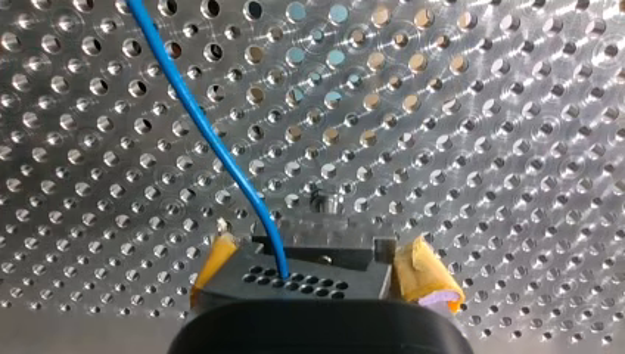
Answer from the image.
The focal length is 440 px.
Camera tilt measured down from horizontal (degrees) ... 64 deg
